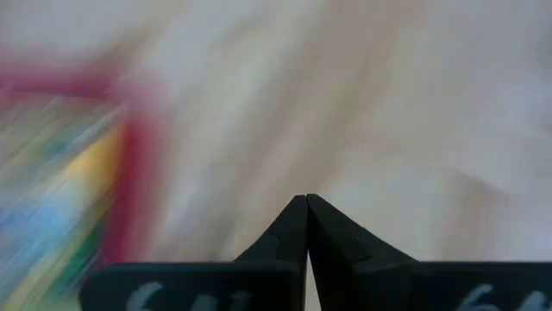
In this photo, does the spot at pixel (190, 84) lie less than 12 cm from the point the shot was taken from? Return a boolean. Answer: False
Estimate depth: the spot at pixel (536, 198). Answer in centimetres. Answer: Roughly 21.7 cm
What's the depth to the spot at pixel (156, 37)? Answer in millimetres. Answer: Roughly 223 mm
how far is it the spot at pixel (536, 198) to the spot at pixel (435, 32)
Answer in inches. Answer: Roughly 6.4 in
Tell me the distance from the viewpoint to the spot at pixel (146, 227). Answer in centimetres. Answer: Roughly 18.2 cm
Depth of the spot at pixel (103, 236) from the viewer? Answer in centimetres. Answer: Roughly 14.9 cm
